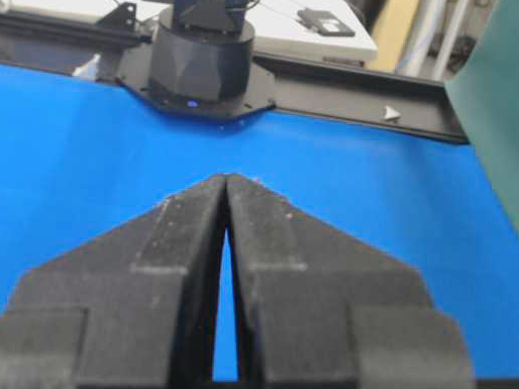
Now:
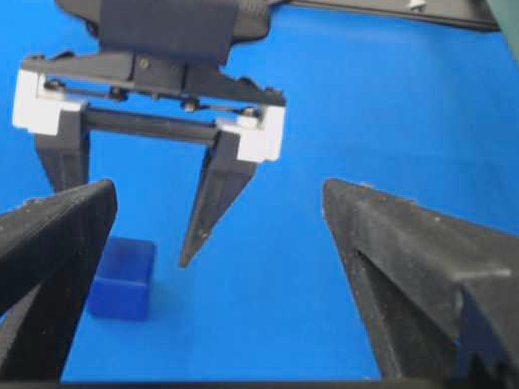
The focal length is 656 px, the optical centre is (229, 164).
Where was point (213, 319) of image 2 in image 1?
out of view
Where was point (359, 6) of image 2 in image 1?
[339, 116]
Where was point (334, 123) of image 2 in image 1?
hidden
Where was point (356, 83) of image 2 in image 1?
[335, 188]
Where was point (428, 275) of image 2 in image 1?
on the gripper
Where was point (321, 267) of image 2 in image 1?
hidden
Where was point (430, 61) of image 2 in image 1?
[405, 170]
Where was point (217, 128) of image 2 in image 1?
moved
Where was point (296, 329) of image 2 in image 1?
out of view
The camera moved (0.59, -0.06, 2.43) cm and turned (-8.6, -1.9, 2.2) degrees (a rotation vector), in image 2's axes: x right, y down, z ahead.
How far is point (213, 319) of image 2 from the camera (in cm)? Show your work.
Same point in image 1: out of view, so can't triangulate
Estimated depth ≈ 44.8 cm
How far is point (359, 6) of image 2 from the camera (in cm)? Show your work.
Same point in image 1: (339, 116)
Lens distortion: small
Corrected for the turn = (339, 116) rotated by (8.6, 1.9, -2.2) degrees = (360, 10)
Shift in y = 10 - 6 = 4 px, too small to triangulate
Estimated depth ≈ 78.3 cm
